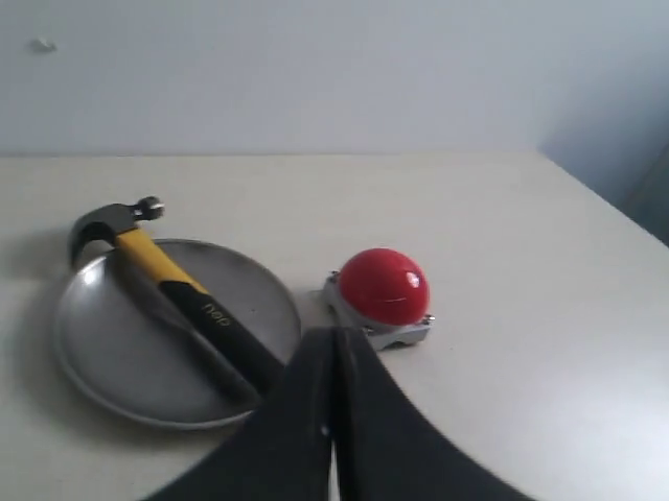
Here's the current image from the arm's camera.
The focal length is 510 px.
The depth at the spot at pixel (314, 142) is 75.7 cm.
The straight-line distance between the hammer at (172, 282) and the spot at pixel (208, 482) is 39.5 cm.
In this image, the depth of the hammer at (172, 282) is roughly 43.7 cm.
